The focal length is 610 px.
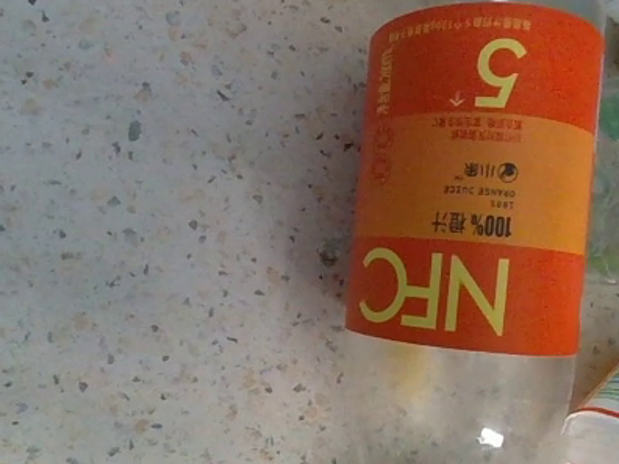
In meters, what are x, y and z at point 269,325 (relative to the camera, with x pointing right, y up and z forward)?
(-0.011, -0.027, 0.171)

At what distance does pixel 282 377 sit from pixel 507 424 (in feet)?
0.21

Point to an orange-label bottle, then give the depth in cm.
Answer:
(471, 261), 13.0 cm

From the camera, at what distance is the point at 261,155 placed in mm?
175

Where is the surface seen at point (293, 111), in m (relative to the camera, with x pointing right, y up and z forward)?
(-0.005, 0.035, 0.180)

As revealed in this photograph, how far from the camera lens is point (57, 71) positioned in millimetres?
160

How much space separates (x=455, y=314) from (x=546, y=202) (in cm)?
3.2

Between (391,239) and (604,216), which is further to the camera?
(604,216)

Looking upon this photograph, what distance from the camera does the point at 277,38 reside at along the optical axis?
7.11 inches

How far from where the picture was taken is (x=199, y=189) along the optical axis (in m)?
0.17

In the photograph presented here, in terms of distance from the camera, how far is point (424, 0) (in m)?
0.14

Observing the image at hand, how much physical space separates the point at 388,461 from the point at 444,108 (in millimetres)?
82

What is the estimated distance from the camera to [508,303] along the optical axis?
0.424ft

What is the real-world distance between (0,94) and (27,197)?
1.05 inches

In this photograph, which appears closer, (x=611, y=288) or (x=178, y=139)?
(x=178, y=139)

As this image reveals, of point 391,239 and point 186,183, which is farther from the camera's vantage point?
point 186,183

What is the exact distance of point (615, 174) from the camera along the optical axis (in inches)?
6.15

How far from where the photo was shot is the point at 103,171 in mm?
161
